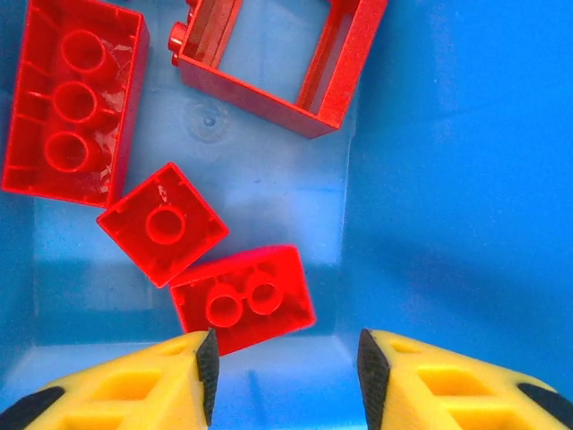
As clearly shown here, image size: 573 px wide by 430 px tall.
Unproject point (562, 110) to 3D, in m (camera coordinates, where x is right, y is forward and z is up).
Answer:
(0.057, 0.071, 0.022)

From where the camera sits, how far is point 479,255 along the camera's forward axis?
8.9 cm

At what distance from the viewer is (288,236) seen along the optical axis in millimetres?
154

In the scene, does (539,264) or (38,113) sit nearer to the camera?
(539,264)

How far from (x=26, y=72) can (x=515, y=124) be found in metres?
0.14

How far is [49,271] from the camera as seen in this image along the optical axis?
0.13 meters

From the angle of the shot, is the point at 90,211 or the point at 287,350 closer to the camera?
the point at 90,211

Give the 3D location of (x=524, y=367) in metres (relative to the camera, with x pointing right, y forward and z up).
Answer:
(0.052, 0.075, -0.033)

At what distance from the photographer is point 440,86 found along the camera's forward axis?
0.353 feet

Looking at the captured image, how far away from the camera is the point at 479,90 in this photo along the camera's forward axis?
0.09 metres

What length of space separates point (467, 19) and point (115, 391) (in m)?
0.13

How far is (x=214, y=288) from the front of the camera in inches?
4.93

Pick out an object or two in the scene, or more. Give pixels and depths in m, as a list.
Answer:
- short red brick [243, 300]: 0.129 m
- small red square brick [162, 225]: 0.120 m
- long red brick [72, 100]: 0.112 m

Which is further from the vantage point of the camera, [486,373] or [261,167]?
[261,167]

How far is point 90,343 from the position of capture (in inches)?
5.44

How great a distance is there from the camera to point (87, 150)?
4.30 inches

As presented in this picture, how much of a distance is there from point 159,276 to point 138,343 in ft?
0.14

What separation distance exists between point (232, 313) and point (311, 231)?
2.02 inches
